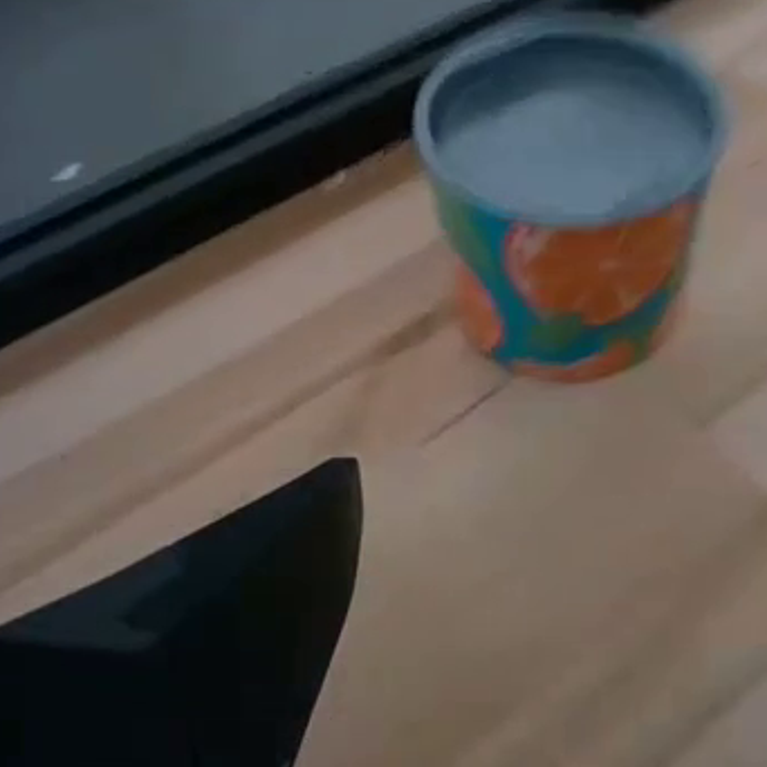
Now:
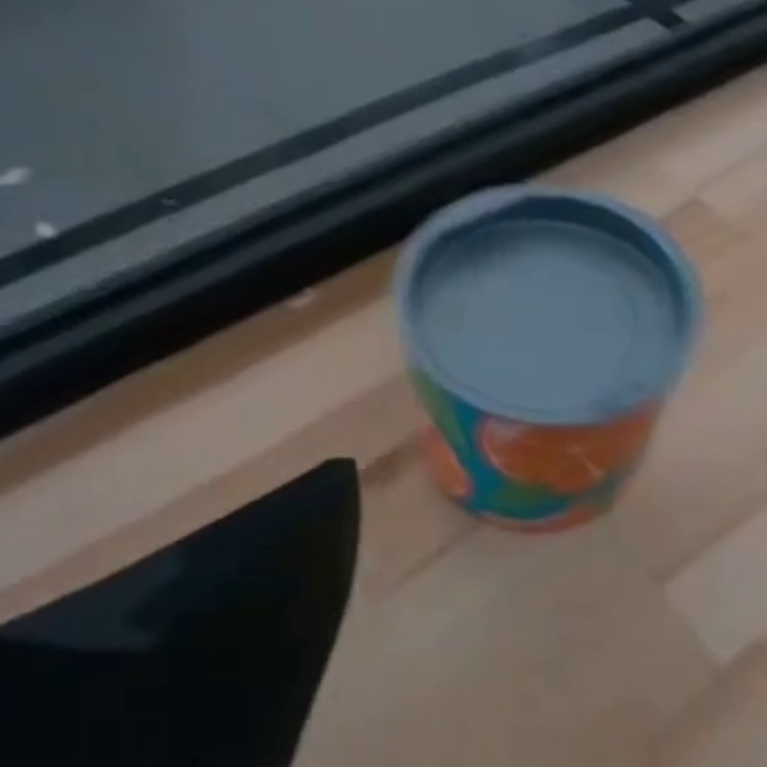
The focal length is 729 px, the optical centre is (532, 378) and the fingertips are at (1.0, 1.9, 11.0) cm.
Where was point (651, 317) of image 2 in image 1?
[676, 130]
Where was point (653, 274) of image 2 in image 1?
[677, 94]
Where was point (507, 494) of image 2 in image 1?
[539, 332]
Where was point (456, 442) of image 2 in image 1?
[487, 276]
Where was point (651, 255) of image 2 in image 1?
[671, 77]
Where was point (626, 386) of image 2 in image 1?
[655, 187]
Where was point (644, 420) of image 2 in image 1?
[678, 229]
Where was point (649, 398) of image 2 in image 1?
[680, 197]
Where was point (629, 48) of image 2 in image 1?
out of view
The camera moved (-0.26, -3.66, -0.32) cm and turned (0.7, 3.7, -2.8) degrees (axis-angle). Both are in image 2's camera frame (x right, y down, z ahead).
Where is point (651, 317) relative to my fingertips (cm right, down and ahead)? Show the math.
Match in image 1: (676, 130)
Lens distortion: small
Corrected for the turn = (676, 130) rotated by (-0.7, -3.7, 2.8) degrees = (639, 149)
Parallax in y = 149 - 317 = -168 px
Pixels from centre = 149 - 378 = -229 px
Depth = (focal length · move down - pixels from centre · move ahead) / parallax = (729 · (-3.66) - (-229) · (-0.32)) / (-168) = (-2668.14 - 73.28) / (-168) = -2741.42 / (-168) = 16.3 cm
Right of the camera = (x - centre x) · depth / focal length = (651 - 532) · 16.3 / 729 = 2.7 cm
Down from the camera = (y - centre y) · depth / focal length = (317 - 378) · 16.3 / 729 = -1.4 cm
From the fingertips = (right, down, depth) - fingertips = (2.7, -1.4, 16.3) - (1.0, 1.9, 11.0) = (1.7, -3.3, 5.3) cm
Would the fingertips close on that exact spot? no
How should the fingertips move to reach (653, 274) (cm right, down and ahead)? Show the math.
Match in image 1: (677, 94)
Lens distortion: small
Corrected for the turn = (677, 94) rotated by (-0.7, -3.7, 2.8) degrees = (641, 113)
Parallax in y = 113 - 274 = -161 px
Pixels from centre = 113 - 378 = -265 px
Depth = (focal length · move down - pixels from centre · move ahead) / parallax = (729 · (-3.66) - (-265) · (-0.32)) / (-161) = (-2668.14 - 84.8) / (-161) = -2752.94 / (-161) = 17.1 cm
Right of the camera = (x - centre x) · depth / focal length = (653 - 532) · 17.1 / 729 = 2.8 cm
Down from the camera = (y - centre y) · depth / focal length = (274 - 378) · 17.1 / 729 = -2.4 cm
From the fingertips = (right, down, depth) - fingertips = (2.8, -2.4, 17.1) - (1.0, 1.9, 11.0) = (1.8, -4.3, 6.1) cm
Would the fingertips close on that exact spot? no
